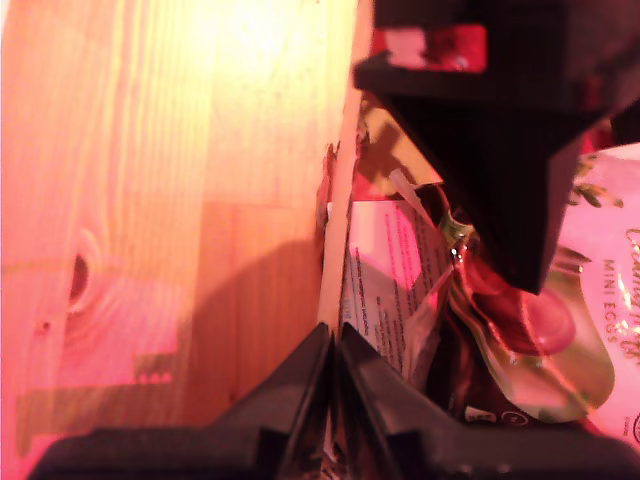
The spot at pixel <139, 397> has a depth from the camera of 0.16 m.
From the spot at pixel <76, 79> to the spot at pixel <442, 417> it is 0.18 m.
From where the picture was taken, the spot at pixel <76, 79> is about 0.18 m away.
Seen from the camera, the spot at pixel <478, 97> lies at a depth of 0.08 m.
